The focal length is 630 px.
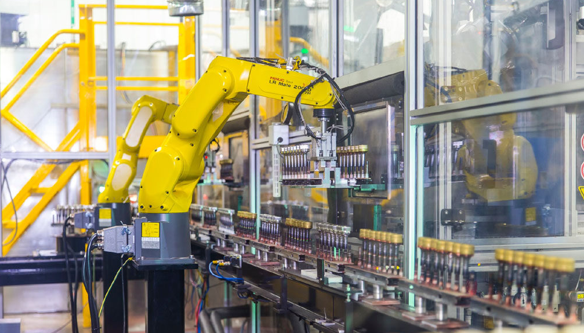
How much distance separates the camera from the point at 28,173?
6.55m

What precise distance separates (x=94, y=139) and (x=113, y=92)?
0.58 meters

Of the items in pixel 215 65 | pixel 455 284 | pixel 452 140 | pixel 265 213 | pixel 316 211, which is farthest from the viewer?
pixel 265 213

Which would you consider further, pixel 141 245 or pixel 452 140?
pixel 141 245

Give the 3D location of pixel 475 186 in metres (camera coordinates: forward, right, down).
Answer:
(2.76, 0.80, 0.09)

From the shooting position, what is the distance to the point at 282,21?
4.68m

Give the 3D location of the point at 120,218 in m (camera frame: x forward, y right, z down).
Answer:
(5.27, -1.43, 0.43)

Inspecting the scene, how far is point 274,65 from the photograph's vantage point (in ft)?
11.1

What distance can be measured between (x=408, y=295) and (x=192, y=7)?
11.3 ft

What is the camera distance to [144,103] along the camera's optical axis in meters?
5.02

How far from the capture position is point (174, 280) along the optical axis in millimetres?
3592

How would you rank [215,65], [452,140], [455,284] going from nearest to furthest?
[455,284]
[452,140]
[215,65]

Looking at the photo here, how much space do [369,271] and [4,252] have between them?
4954 millimetres

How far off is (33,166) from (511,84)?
5337 millimetres

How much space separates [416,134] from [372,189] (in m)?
0.53

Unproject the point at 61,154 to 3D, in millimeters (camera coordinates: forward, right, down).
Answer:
(6455, -2355, -119)

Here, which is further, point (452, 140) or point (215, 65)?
point (215, 65)

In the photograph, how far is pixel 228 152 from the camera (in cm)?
580

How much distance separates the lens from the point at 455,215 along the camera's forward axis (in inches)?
111

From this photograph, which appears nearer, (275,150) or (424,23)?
(424,23)

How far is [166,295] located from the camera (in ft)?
11.7

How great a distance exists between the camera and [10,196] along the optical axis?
6433mm

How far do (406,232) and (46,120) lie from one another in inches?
201
